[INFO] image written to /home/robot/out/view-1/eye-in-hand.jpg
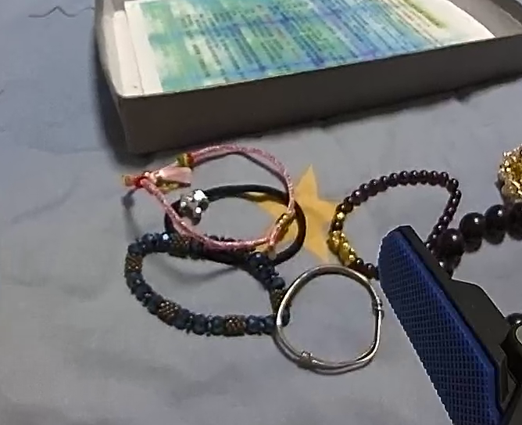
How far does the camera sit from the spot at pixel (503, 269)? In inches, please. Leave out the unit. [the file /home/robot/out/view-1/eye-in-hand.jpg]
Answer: 8.5
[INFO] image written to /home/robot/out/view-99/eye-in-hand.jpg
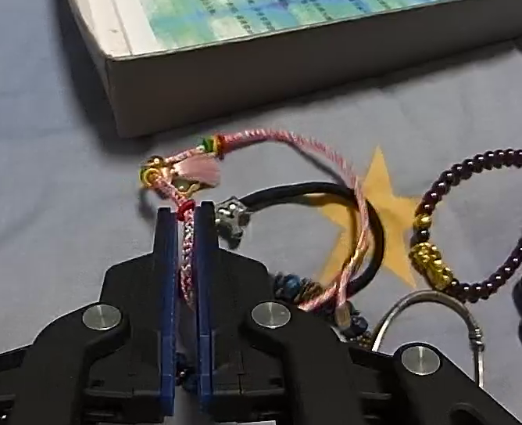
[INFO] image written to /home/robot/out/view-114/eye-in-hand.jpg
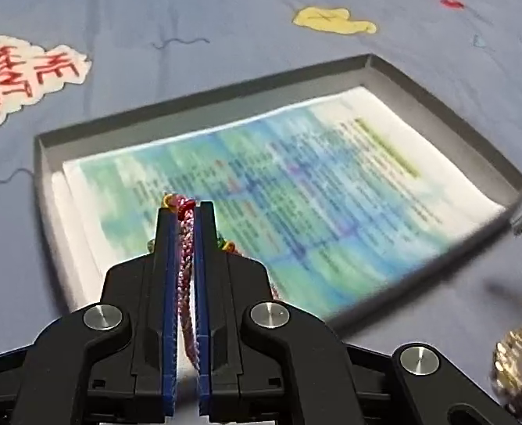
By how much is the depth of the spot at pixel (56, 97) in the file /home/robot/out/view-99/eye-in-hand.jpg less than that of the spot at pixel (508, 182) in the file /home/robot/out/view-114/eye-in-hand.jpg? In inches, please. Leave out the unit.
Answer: 6.1
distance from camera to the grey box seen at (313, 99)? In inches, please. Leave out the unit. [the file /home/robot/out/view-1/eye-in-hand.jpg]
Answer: 9.8
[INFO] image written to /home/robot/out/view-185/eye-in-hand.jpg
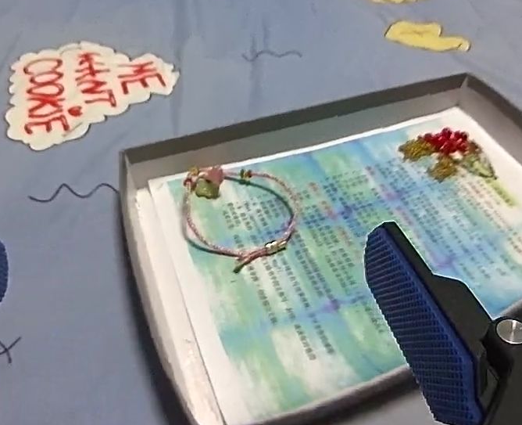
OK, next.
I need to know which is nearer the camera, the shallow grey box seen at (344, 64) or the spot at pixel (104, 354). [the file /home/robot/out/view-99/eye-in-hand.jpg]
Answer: spot at pixel (104, 354)
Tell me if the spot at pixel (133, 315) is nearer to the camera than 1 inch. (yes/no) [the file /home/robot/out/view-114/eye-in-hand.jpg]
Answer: no
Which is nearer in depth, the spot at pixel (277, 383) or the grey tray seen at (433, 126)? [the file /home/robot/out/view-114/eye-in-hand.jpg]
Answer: spot at pixel (277, 383)
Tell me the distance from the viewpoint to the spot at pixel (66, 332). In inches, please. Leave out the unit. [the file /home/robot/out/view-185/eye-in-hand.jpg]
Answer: 9.3
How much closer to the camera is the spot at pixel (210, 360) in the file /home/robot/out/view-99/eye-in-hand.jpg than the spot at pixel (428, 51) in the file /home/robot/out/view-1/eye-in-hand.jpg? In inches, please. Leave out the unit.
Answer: 7.0
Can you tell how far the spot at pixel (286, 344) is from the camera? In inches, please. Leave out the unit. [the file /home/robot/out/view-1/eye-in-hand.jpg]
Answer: 7.5
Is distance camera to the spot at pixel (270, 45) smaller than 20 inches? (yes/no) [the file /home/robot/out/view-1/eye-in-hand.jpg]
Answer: yes
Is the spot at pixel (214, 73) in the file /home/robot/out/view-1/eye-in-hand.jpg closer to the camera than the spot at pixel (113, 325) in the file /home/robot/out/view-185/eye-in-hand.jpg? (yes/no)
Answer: no
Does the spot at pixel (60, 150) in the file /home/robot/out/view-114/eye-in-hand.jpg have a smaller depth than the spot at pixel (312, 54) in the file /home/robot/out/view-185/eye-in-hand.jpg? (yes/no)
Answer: yes
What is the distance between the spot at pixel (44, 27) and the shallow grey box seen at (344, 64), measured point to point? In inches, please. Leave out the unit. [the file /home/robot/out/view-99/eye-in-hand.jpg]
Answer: 5.3
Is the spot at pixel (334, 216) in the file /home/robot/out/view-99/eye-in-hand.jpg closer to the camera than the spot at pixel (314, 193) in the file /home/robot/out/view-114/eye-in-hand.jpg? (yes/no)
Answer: yes
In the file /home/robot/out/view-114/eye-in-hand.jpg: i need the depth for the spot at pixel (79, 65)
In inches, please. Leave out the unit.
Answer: 15.7
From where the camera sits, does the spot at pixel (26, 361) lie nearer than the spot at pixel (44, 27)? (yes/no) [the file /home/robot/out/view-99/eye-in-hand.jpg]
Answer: yes
